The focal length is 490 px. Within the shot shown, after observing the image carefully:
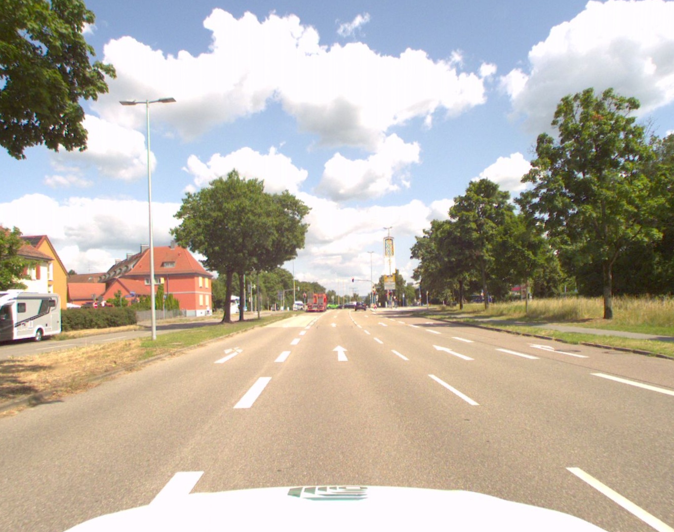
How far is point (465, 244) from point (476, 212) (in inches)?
150

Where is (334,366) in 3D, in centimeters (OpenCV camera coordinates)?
(-7, 241, 1175)

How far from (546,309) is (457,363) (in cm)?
2521

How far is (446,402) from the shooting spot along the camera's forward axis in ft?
24.1

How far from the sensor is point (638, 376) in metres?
9.91

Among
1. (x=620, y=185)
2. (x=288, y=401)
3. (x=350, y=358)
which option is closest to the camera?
(x=288, y=401)

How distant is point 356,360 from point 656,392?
22.6ft

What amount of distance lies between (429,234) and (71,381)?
55186mm

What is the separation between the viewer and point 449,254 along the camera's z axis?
4810 centimetres

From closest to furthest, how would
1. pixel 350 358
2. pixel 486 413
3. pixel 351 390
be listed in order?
1. pixel 486 413
2. pixel 351 390
3. pixel 350 358

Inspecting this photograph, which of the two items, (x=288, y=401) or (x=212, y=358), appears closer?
(x=288, y=401)

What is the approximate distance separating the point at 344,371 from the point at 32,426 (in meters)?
6.31

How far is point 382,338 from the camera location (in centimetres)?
2104

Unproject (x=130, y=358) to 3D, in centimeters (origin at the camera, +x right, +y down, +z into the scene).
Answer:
(-562, 250, 1300)

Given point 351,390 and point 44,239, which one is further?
point 44,239

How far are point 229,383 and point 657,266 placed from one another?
49.4 m

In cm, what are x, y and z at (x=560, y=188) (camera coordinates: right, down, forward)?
(1357, -463, 3088)

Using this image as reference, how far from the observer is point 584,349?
1568cm

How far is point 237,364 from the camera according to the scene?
12.5m

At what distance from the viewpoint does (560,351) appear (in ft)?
50.3

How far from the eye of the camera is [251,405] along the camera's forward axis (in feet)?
23.6

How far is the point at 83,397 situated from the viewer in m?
8.20

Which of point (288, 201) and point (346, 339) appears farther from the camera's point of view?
point (288, 201)
